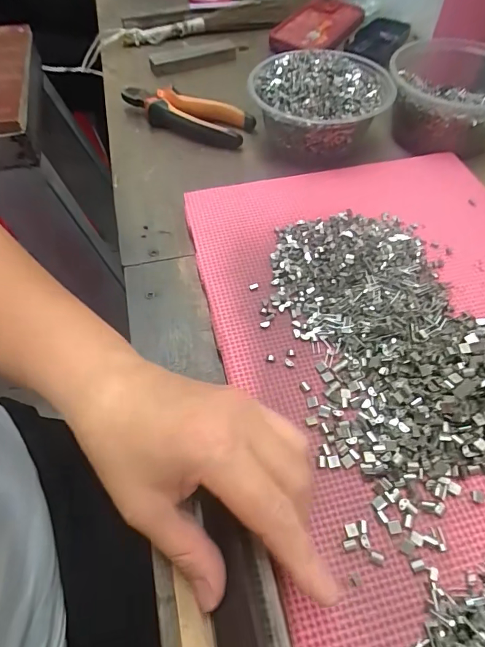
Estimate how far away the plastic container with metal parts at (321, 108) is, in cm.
40.6
